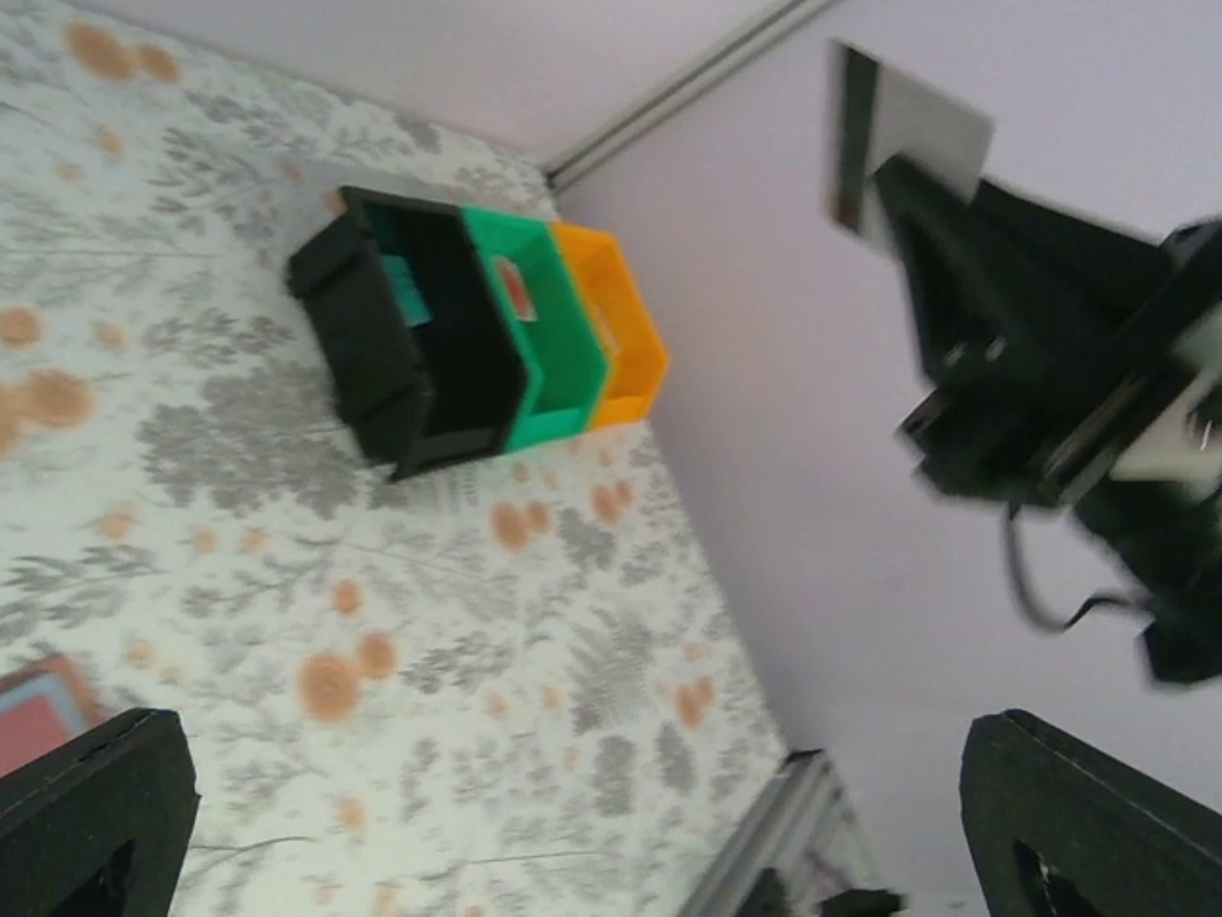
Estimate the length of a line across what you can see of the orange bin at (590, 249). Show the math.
True size ≈ 18.4 cm
Edges: (598, 232), (634, 420)
Size in the image = √((634 - 598)² + (420 - 232)²) = 191 px
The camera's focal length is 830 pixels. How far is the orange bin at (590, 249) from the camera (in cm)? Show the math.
Depth = focal length · true size / size in the image = 830 · 18.4 / 191 = 80.0 cm
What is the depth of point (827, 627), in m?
0.898
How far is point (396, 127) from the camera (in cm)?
72.4
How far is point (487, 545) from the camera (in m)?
0.611
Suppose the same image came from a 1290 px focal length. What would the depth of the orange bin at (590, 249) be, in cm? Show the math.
Depth = focal length · true size / size in the image = 1290 · 18.4 / 191 = 124.3 cm
